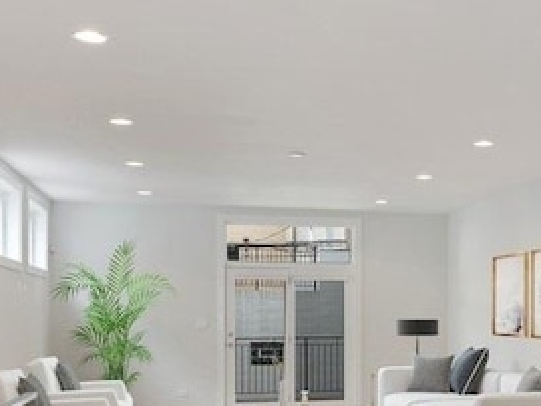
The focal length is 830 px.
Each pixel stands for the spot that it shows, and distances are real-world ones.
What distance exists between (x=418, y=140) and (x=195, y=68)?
2.23 m

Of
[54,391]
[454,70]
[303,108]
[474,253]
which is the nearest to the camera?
[454,70]

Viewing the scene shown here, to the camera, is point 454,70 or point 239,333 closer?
point 454,70

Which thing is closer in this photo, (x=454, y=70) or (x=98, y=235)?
(x=454, y=70)

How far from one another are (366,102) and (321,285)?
18.5 feet

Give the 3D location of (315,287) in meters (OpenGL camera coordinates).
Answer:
(0.57, -1.08, -10.61)

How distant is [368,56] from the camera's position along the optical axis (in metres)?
4.33

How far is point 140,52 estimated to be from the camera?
4.42 metres

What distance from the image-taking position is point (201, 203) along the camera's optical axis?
1022cm

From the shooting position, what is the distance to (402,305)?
1068 centimetres

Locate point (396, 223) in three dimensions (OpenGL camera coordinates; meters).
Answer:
(1.65, -0.27, -10.79)

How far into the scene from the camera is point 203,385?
1023 cm

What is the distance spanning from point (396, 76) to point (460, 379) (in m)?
4.34

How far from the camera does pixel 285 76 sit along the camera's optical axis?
4747 mm

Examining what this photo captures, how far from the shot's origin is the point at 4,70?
16.0 feet

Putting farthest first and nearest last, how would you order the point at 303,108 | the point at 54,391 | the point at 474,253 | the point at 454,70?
the point at 474,253 > the point at 54,391 > the point at 303,108 > the point at 454,70

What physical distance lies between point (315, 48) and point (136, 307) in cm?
617

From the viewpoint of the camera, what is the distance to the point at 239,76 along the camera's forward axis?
188 inches

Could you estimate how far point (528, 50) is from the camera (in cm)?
411

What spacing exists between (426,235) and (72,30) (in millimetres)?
7410

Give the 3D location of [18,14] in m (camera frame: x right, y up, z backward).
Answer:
(-1.08, 0.81, -3.96)

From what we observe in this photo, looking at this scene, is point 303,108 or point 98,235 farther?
point 98,235

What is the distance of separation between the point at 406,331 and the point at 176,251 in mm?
3000
